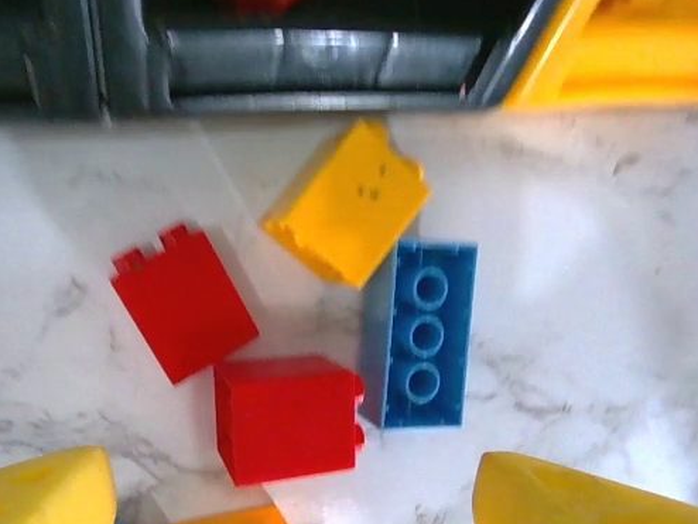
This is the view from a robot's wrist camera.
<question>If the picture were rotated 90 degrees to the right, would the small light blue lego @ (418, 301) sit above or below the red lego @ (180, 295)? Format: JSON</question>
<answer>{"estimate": "below"}</answer>
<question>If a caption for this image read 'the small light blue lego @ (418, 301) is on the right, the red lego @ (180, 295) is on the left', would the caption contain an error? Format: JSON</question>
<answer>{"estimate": "no"}</answer>
